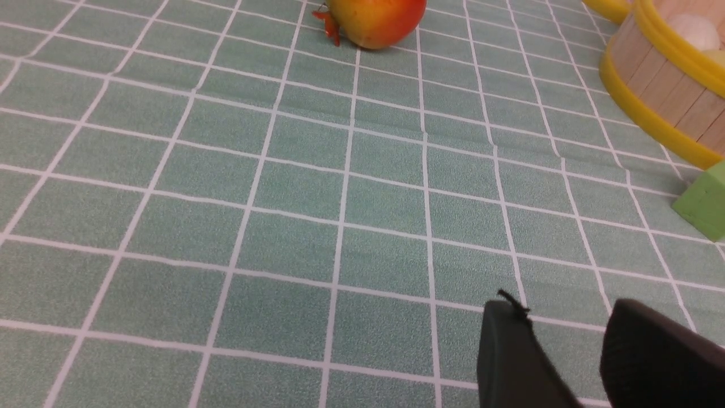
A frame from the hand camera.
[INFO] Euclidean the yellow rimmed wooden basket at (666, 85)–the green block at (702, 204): 106 mm
